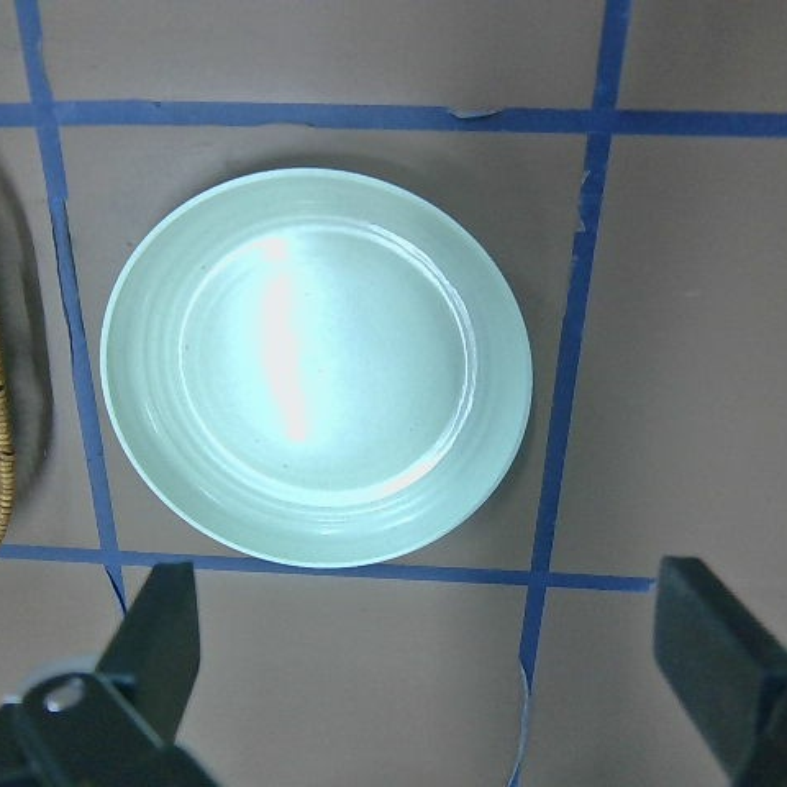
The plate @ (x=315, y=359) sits 0.21 meters from the gripper's fingertips.
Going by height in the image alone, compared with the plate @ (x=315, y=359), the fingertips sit lower.
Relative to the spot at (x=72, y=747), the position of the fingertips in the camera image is higher.
